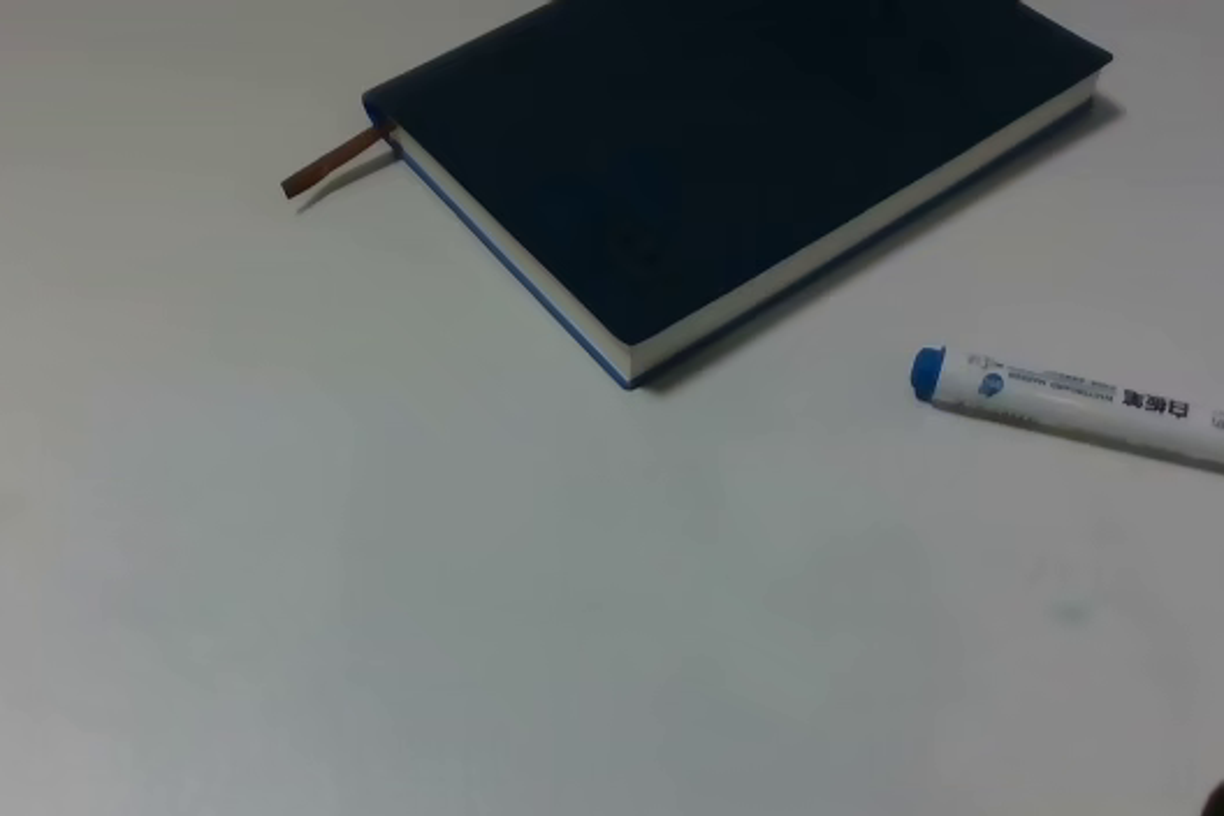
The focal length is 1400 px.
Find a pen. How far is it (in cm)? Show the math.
Pixel: (1093, 406)
Edges: (1089, 439), (1102, 383)
Size in pixels = √((1102 - 1089)² + (439 - 383)²) = 57 px
Actual size ≈ 1.7 cm
Depth = focal length · actual size / size in pixels = 1400 · 1.7 / 57 = 41.8 cm
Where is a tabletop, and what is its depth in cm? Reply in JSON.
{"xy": [374, 696], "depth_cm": 39.0}
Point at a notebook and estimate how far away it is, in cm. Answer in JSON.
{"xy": [722, 151], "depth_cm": 47.6}
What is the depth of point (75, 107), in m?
0.53
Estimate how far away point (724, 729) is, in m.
0.38
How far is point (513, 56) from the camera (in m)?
0.51
